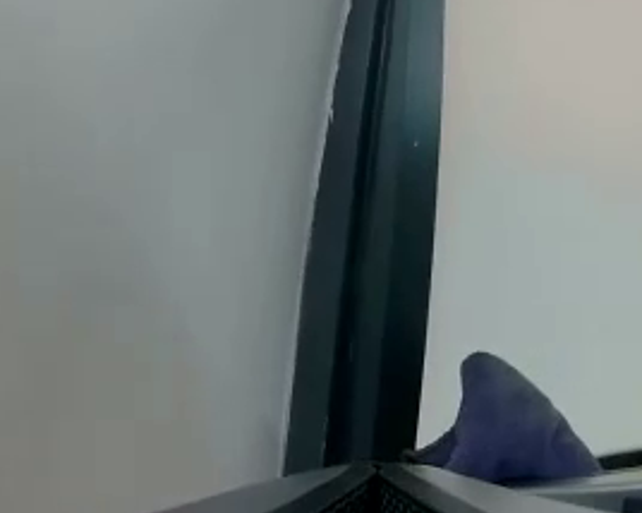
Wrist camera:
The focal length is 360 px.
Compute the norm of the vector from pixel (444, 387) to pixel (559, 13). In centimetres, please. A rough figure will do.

45

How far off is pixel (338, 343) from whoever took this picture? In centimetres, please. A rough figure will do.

23

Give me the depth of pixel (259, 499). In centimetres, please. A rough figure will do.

8

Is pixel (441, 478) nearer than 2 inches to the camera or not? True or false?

false

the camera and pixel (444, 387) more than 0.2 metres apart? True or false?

true

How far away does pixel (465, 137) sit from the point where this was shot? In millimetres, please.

334

